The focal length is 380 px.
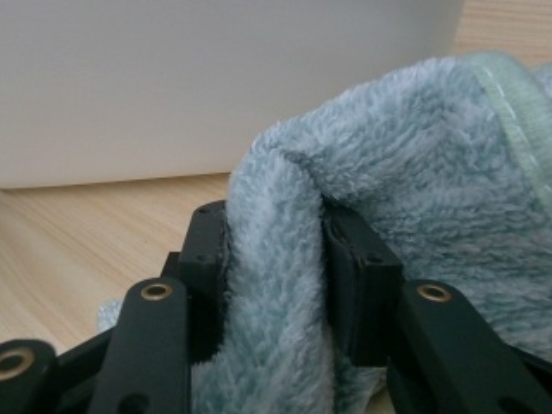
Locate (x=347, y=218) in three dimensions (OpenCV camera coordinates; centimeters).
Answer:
(1.6, 0.3, 9.0)

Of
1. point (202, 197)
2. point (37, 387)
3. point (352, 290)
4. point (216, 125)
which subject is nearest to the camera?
point (37, 387)

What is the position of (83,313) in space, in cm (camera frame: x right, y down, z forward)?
(-8.1, 4.5, 15.0)

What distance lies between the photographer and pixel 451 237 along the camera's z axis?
0.092 meters

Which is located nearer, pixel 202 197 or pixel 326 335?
pixel 326 335

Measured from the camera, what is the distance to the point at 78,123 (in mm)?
150

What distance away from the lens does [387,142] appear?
0.086 m

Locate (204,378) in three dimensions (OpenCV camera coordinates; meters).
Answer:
(-0.014, 0.034, 0.072)

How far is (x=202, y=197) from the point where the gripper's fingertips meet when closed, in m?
0.071

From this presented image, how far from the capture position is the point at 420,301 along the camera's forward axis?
0.067m

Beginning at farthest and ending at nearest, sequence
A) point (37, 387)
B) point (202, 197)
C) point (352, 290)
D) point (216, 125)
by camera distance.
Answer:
point (202, 197) > point (216, 125) > point (352, 290) > point (37, 387)

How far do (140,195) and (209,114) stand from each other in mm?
76

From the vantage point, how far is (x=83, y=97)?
0.131m

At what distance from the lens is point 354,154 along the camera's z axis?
0.282 feet

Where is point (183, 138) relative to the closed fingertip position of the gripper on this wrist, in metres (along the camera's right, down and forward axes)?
(-0.035, -0.034, 0.038)

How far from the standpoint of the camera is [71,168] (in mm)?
174

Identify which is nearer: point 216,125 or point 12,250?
point 216,125

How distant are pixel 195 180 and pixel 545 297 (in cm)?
14.0

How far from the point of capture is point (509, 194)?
0.278ft

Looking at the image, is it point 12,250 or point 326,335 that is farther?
point 12,250

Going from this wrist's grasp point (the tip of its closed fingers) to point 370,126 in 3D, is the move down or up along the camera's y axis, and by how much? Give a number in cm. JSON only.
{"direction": "up", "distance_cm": 2.4}

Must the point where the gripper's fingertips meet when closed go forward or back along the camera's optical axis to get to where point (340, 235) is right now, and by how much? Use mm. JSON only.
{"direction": "back", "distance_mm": 29}

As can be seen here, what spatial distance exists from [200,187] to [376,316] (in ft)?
0.406

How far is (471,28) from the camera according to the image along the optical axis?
0.211 meters

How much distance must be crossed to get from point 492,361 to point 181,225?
0.136 meters

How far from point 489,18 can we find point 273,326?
0.220 metres

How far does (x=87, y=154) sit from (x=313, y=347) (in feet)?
0.463
